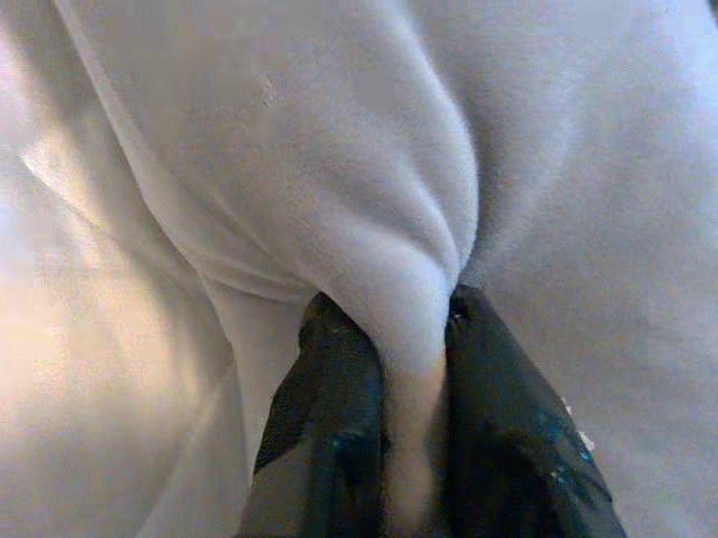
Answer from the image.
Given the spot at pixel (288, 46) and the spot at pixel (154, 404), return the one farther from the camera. The spot at pixel (154, 404)
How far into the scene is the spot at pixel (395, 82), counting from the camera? 6.8cm
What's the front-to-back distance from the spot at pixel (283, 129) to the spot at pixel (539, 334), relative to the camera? 2.4cm
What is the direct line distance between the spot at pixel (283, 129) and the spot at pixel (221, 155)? 1.3cm
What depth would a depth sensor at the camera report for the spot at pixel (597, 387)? 9.1cm
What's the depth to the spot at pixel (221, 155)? 7.4cm
